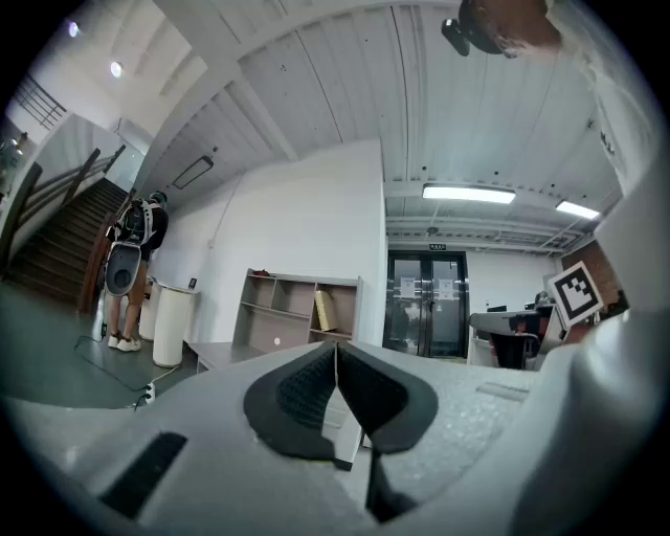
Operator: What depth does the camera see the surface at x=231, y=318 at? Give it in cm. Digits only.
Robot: 125
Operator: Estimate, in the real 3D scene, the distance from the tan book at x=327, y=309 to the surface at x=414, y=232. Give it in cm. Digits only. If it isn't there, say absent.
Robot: 302
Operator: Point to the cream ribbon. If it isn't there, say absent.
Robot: absent
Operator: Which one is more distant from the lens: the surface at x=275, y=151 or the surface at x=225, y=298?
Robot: surface at x=275, y=151
